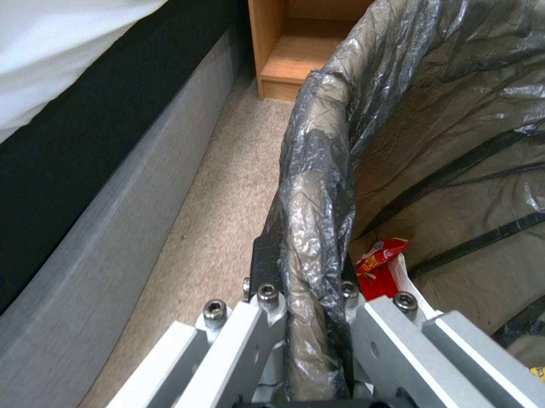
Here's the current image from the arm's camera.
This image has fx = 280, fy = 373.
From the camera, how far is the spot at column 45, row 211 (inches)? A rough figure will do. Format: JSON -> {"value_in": 15}
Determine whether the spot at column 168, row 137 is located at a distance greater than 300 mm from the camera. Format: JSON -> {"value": true}
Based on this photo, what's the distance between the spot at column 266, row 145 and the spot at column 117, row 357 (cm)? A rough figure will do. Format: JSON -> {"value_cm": 50}
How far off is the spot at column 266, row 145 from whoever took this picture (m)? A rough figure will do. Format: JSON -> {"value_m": 0.77}
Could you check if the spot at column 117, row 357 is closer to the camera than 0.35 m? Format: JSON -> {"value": false}
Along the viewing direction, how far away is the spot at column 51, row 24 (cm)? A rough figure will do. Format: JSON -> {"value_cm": 35}
